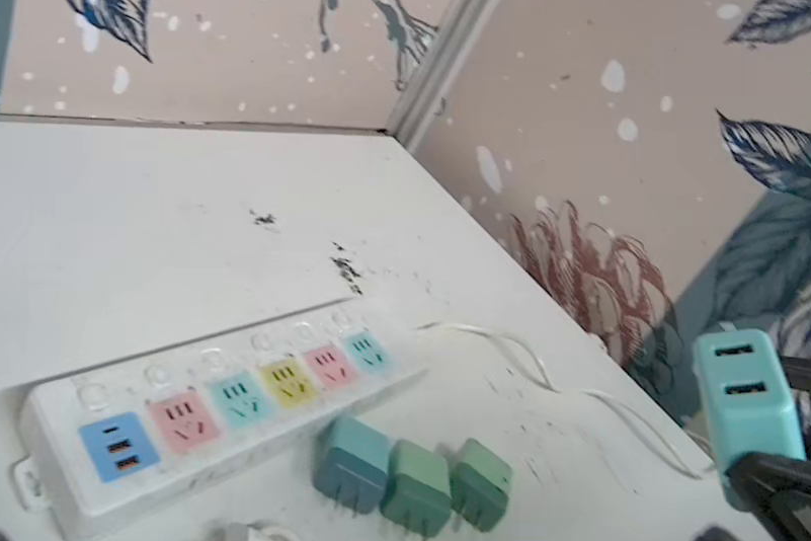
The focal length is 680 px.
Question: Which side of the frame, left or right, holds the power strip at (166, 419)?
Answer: Left

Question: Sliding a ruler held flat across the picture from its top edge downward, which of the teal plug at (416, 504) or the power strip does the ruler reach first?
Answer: The power strip

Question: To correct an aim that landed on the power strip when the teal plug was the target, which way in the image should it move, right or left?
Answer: Right

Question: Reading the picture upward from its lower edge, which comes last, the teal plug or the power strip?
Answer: The power strip

